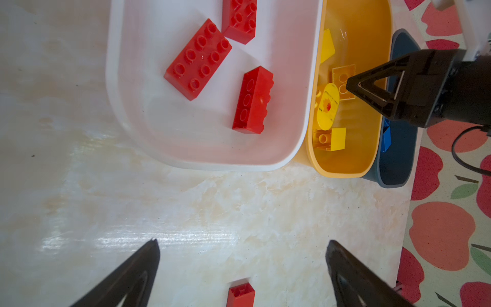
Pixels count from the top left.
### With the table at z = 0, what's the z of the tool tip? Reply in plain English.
The tool tip's height over the table is 10.7 centimetres.

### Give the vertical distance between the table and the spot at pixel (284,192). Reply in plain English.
Relative to the table, the height of the spot at pixel (284,192) is 0.0 centimetres.

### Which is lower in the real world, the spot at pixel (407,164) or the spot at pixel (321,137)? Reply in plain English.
The one that's lower is the spot at pixel (321,137).

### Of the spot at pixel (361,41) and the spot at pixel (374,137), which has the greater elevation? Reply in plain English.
Of the spot at pixel (361,41) and the spot at pixel (374,137), the spot at pixel (374,137) is higher.

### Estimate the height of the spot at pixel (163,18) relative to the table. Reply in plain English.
The spot at pixel (163,18) is 0.0 centimetres above the table.

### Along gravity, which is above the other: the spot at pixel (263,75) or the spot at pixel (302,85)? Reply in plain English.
The one that's higher is the spot at pixel (302,85).

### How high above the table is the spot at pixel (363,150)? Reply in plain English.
Measured up from the table, the spot at pixel (363,150) is at 5.2 centimetres.

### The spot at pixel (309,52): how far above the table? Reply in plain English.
Measured up from the table, the spot at pixel (309,52) is at 6.2 centimetres.

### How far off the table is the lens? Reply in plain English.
The lens's height over the table is 18.3 centimetres.

